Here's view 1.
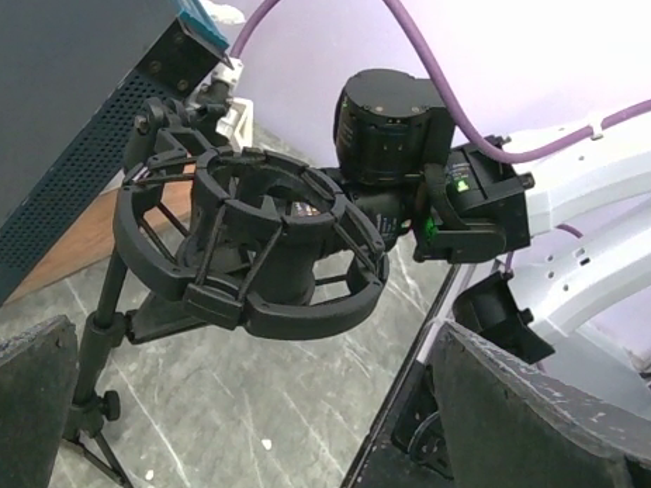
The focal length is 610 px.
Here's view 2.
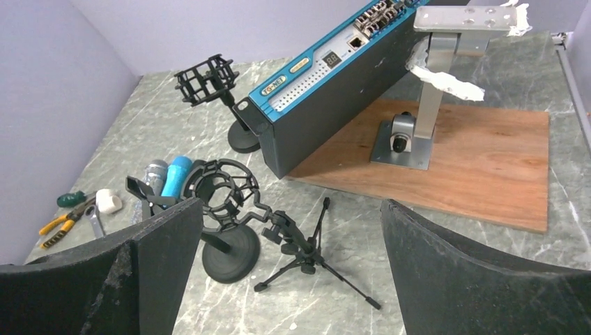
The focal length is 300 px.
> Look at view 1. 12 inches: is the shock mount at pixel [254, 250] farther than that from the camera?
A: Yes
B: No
B
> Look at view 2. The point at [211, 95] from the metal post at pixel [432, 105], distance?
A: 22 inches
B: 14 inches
B
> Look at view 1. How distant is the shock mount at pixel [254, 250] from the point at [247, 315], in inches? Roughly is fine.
1 inch.
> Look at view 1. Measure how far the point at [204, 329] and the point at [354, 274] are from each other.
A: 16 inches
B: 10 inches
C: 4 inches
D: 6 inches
A
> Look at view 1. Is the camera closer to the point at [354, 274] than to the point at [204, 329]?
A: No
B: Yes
B
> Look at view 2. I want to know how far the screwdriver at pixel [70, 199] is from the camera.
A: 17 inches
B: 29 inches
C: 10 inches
B
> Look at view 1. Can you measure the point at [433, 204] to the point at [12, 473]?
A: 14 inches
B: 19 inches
A
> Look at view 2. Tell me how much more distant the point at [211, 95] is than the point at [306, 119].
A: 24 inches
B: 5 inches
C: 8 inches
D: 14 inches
B
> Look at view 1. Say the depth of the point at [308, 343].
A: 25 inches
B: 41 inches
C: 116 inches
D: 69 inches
A
